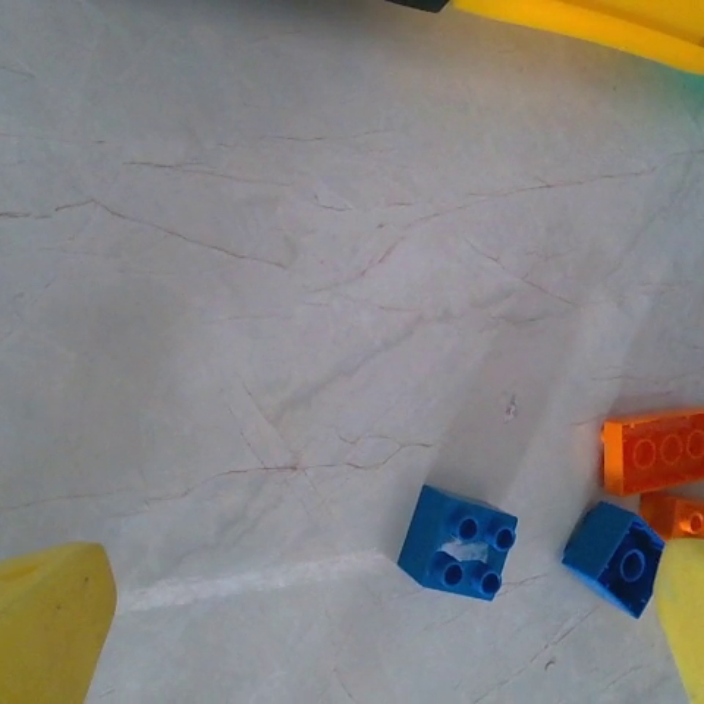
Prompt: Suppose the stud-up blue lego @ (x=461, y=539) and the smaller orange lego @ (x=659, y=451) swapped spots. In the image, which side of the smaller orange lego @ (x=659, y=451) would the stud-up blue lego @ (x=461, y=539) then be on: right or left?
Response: Right

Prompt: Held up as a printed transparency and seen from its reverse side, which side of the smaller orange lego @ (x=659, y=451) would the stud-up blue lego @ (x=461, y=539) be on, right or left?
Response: Right

